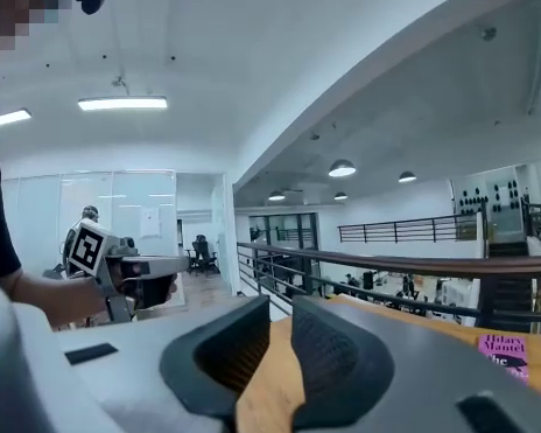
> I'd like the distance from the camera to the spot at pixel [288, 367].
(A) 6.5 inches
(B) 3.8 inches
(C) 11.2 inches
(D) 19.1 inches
D
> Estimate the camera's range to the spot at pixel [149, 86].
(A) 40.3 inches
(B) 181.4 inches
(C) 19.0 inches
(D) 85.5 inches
D
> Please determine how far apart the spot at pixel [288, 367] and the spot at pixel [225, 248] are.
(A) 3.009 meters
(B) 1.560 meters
A
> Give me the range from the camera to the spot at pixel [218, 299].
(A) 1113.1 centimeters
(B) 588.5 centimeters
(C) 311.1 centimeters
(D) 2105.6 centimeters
C
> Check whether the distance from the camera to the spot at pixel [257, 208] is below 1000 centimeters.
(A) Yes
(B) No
A
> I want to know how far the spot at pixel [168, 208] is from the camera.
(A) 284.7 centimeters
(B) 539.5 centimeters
A
